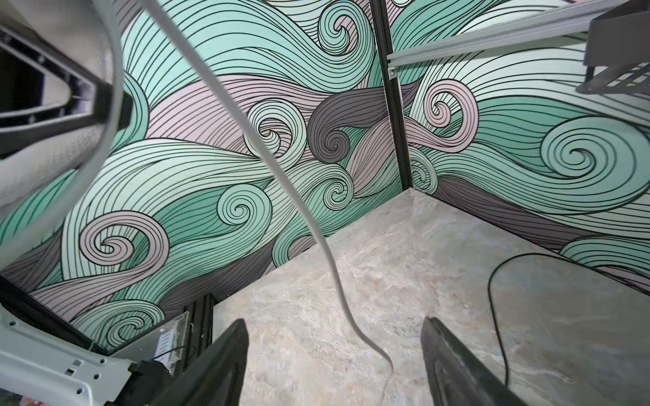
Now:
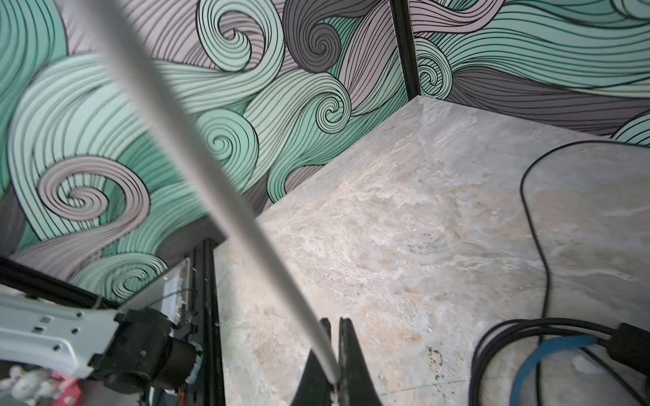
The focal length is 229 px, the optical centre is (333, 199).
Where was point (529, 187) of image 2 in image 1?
[495, 287]
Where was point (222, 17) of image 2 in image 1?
[263, 121]
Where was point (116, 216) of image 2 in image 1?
[135, 265]
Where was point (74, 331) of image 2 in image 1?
[96, 376]
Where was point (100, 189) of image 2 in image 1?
[130, 239]
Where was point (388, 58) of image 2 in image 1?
[386, 157]
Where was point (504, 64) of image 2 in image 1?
[475, 180]
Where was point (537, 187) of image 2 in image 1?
[500, 287]
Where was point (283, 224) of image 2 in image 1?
[283, 289]
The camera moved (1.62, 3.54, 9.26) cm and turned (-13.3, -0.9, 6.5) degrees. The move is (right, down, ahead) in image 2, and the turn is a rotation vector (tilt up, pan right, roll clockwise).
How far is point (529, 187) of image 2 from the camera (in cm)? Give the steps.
Match in image 1: (495, 287)
Lens distortion: small
With the camera's turn undone = (495, 287) rotated by (13.3, 0.9, -6.5) degrees = (498, 213)
Shift in x = 498 − 529 = -31 px
Pixels from centre = 498 − 333 = 165 px
Depth = (focal length × move right − pixels from centre × move ahead) ÷ shift = (229 × 1.62 − 165 × 9.26) ÷ (-31) = (370.98 − 1527.9) ÷ (-31) = -1156.92 ÷ (-31) = 37.3 cm
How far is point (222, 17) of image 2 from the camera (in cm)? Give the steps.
Match in image 1: (263, 121)
Lens distortion: small, but non-square pixels can throw off triangulation
Depth by eye ≈ 45.1 cm
